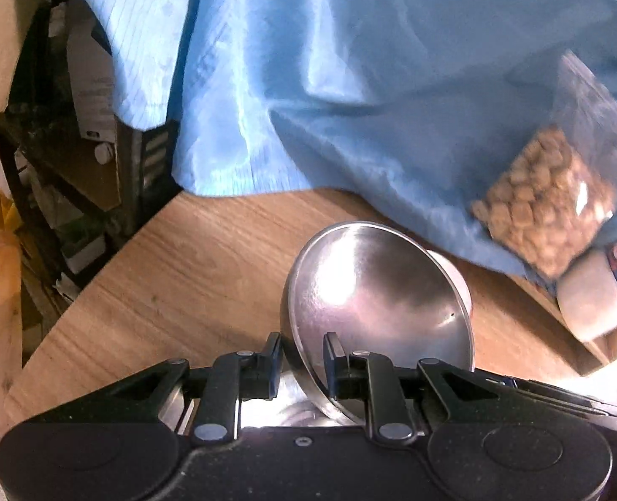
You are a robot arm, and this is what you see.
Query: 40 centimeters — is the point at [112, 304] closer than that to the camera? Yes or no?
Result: Yes
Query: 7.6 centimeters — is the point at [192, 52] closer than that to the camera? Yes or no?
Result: No
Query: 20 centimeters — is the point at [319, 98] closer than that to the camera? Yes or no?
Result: No
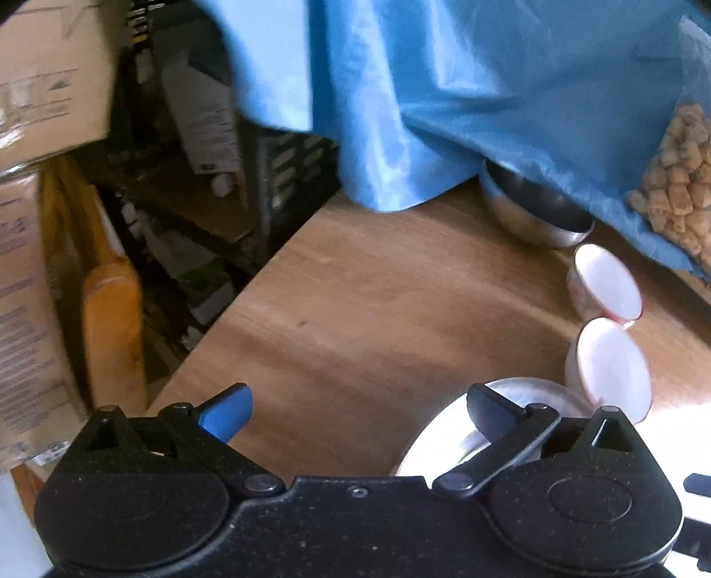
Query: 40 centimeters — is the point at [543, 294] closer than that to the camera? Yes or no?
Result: Yes
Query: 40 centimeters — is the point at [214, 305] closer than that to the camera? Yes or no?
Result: No
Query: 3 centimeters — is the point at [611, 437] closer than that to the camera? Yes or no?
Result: No
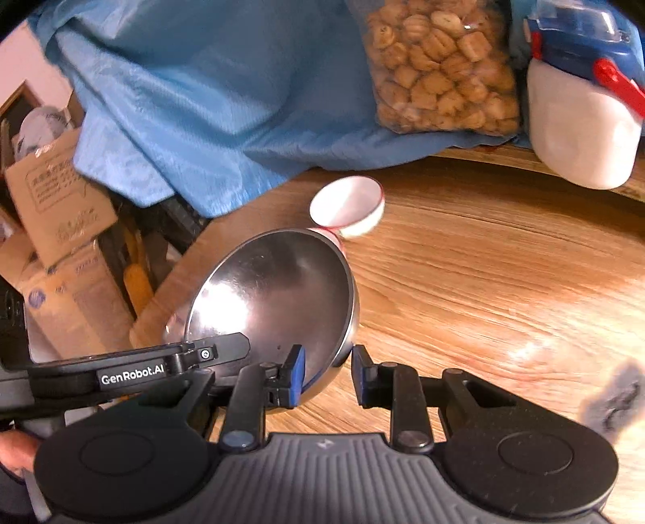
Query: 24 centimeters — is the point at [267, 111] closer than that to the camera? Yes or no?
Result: No
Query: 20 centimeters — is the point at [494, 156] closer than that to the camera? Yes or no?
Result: No
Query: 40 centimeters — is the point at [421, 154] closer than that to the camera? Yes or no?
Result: Yes
